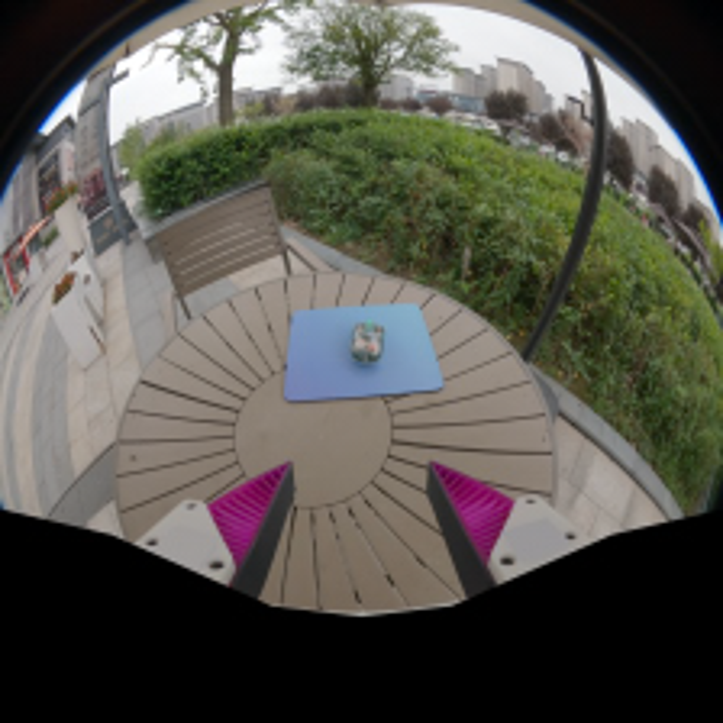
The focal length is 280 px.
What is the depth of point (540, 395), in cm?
44.1
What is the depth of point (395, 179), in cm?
176.3
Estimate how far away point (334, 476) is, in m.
0.369
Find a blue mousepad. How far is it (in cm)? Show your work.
Position in the image: (321, 363)
Endpoints: (289, 356), (431, 347)
Span in pixels = √((431 - 289)² + (356 - 347)²) = 142 px
Real span ≈ 25.8 cm
Depth = focal length · real span / span in pixels = 280 · 25.8 / 142 = 50.9 cm
